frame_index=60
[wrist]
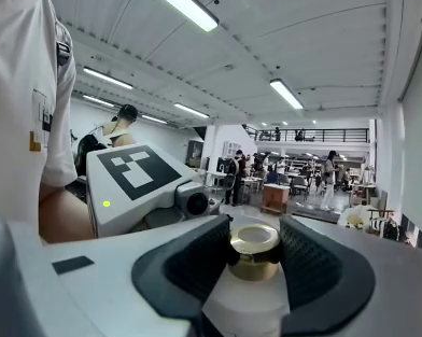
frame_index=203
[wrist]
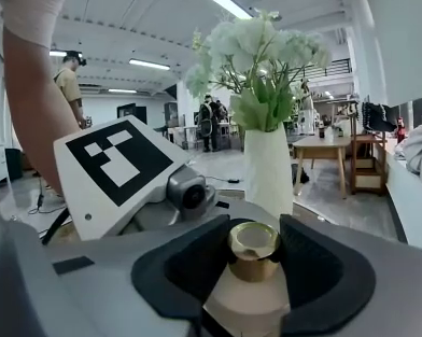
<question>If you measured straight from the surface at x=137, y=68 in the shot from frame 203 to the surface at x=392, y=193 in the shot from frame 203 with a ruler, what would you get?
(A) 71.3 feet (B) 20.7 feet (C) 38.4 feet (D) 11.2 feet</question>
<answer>B</answer>
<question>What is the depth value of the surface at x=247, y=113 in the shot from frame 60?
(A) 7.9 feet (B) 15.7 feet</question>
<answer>B</answer>
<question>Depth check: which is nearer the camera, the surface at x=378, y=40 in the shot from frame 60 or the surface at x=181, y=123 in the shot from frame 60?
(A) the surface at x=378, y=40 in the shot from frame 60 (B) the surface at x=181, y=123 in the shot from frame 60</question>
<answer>A</answer>
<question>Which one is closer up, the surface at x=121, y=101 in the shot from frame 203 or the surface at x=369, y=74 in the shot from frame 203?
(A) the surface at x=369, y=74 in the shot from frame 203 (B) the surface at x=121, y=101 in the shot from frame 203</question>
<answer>A</answer>
